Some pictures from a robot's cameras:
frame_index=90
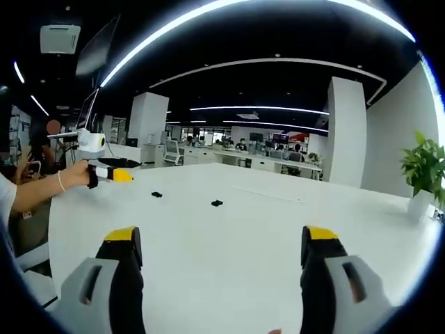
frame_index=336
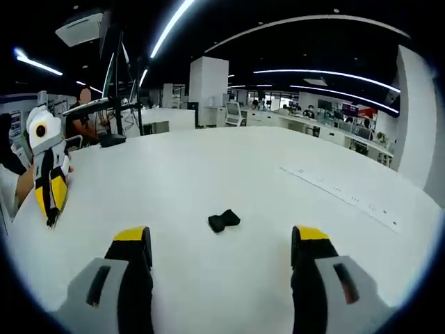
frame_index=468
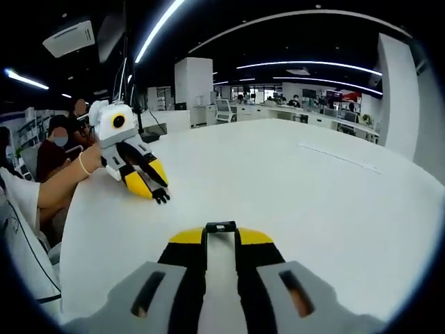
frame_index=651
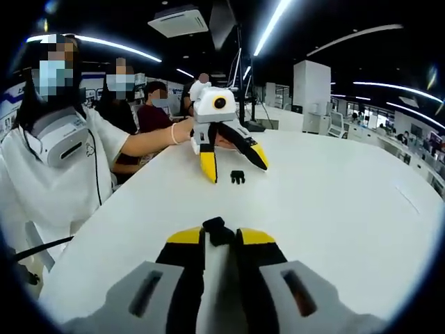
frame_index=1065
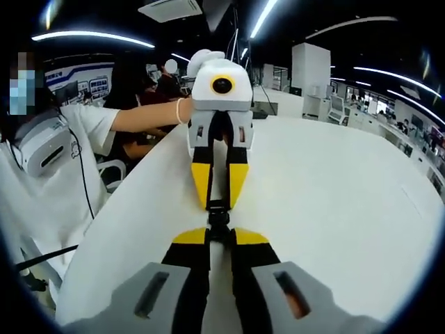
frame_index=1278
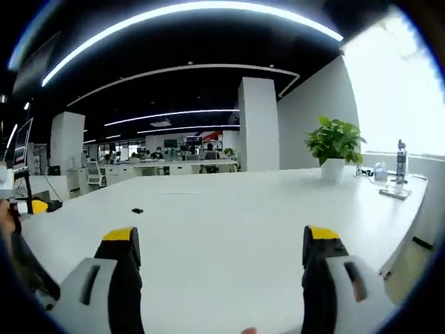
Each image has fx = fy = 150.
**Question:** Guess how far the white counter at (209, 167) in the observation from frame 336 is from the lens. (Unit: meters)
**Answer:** 0.3 m

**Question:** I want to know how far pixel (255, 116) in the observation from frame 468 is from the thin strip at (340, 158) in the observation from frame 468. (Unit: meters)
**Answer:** 2.7 m

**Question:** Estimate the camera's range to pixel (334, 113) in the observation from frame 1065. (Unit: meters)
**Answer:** 2.3 m

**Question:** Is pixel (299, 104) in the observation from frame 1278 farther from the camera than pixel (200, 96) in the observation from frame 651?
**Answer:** Yes

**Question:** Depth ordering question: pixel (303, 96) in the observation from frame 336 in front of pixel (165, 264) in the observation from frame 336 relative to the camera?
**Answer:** No

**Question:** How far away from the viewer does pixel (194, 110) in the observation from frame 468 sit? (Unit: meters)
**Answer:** 4.5 m

